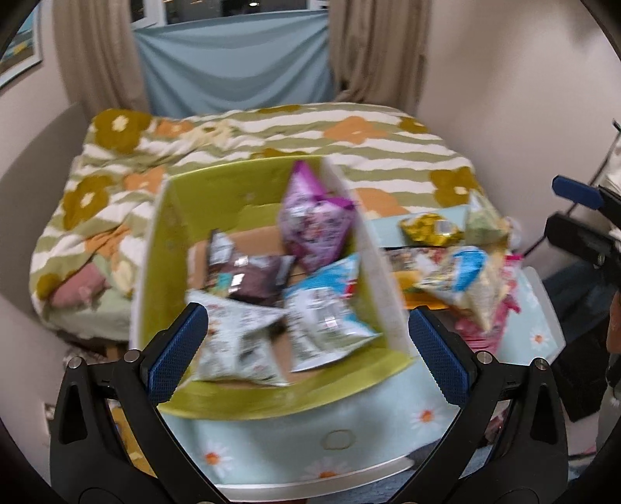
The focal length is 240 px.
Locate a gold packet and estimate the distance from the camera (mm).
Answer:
(431, 229), 361 mm

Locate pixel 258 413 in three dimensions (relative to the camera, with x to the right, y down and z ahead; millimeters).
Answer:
(-40, 137, 146)

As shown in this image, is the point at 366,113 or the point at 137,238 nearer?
the point at 137,238

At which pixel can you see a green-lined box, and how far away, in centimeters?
[183,217], 34.0 centimeters

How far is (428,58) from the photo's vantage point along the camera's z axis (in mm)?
1029

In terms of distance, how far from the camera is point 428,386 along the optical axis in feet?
0.829

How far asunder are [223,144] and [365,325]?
0.926m

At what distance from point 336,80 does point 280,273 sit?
1.352 m

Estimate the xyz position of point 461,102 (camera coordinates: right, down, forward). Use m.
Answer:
(0.816, -0.726, 0.941)

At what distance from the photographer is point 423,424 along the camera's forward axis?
21.7cm

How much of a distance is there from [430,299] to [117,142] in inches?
47.40

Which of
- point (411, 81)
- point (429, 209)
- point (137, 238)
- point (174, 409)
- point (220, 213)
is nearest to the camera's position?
point (174, 409)

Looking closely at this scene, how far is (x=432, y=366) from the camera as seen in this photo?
0.241 feet

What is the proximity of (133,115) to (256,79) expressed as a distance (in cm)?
80.2

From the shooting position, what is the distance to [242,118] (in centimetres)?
101.7

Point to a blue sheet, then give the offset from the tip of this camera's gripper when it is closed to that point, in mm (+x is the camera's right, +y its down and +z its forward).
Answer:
[237, 66], offset (-439, -1075, 997)

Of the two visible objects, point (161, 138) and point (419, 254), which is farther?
point (161, 138)

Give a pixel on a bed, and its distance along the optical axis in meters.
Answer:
[248,140], 0.939 meters

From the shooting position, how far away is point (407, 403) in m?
0.241

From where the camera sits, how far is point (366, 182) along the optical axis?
2.611 ft

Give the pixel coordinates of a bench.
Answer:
[388,438]

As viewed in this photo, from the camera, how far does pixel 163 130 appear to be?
86.8 cm
